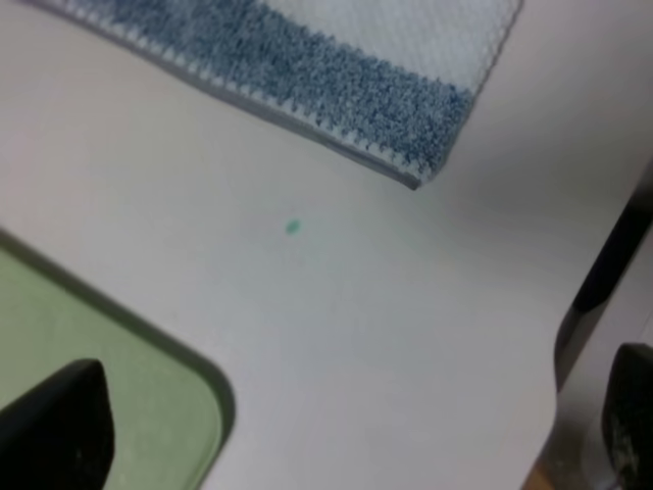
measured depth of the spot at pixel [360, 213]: 14.2 inches.
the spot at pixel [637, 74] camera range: 14.0 inches.
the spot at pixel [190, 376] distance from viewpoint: 14.1 inches.
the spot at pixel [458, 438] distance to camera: 14.0 inches.
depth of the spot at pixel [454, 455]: 14.0 inches.
